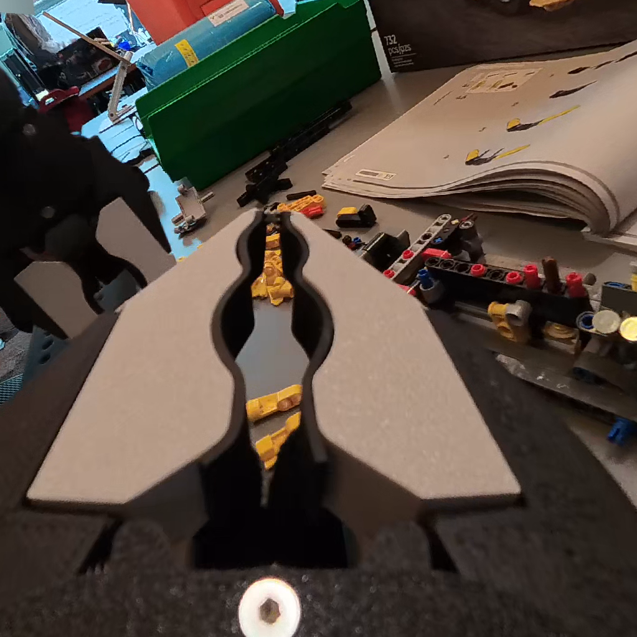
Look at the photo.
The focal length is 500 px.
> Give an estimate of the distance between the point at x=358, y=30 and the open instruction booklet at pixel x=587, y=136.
about 38.4 centimetres
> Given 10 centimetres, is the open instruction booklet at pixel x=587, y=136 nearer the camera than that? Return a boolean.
false
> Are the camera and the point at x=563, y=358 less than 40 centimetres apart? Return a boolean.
true
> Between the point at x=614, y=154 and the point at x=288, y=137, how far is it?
about 35.1 centimetres
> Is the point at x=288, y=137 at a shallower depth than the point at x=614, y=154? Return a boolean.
false
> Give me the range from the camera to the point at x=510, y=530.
about 6.6 centimetres
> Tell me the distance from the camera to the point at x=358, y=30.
about 54.3 centimetres
